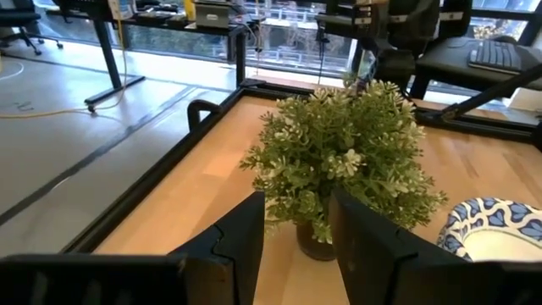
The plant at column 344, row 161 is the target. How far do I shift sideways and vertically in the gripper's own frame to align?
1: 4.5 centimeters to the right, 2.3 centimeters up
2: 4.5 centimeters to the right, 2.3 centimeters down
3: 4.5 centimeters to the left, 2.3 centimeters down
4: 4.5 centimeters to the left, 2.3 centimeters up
2
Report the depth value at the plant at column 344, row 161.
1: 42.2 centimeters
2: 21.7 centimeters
2
